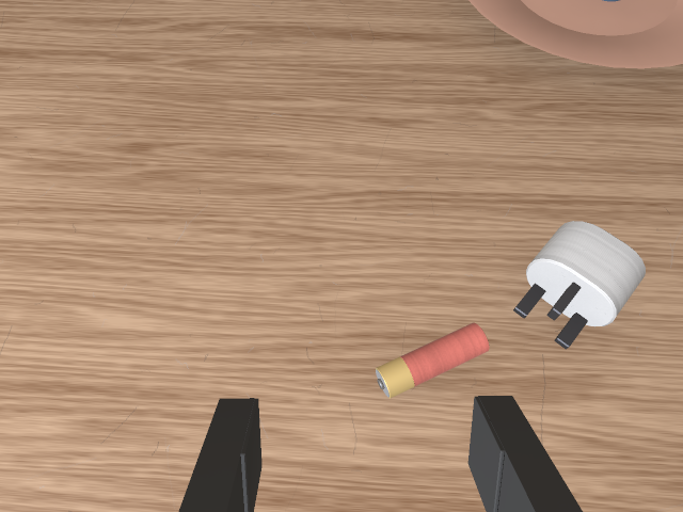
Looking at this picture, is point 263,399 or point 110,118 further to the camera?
point 110,118

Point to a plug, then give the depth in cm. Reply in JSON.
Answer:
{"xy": [583, 276], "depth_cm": 21.6}

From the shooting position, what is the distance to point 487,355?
0.770 ft

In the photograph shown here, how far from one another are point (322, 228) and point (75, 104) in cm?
17.6

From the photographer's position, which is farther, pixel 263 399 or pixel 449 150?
pixel 449 150

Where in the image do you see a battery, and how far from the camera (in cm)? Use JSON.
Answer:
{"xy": [431, 360], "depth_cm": 22.0}

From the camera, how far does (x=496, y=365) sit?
0.233 metres

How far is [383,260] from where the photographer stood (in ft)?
0.847

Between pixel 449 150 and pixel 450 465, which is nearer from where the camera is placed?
pixel 450 465

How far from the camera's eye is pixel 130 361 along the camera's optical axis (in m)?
0.235

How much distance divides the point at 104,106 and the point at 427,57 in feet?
0.664

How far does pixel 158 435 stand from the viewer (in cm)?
22.0

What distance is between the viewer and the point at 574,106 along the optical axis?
305 millimetres

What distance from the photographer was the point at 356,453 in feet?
0.707

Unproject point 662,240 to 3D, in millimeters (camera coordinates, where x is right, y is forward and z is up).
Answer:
(164, 262, 8)

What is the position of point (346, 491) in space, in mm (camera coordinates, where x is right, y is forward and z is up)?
(2, 209, -96)

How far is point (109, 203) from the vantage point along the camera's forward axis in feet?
0.906

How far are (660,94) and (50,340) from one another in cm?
36.4
